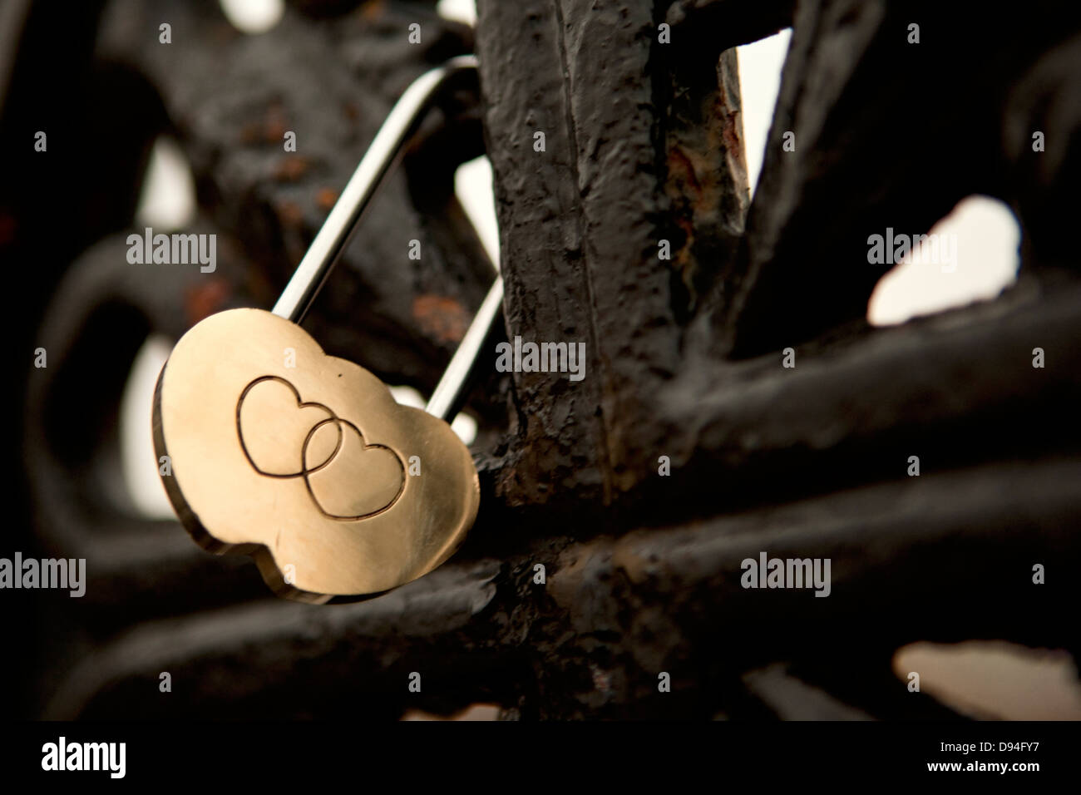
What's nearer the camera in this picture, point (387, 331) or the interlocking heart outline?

the interlocking heart outline

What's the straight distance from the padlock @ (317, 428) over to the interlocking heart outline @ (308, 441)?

0.2 centimeters

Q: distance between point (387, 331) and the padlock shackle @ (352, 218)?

3.7 centimeters

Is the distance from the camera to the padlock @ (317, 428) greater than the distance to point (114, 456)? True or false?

false

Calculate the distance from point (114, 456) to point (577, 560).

13.1 centimeters

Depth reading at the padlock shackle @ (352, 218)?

22.2 centimeters

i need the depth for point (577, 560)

21.2 centimeters

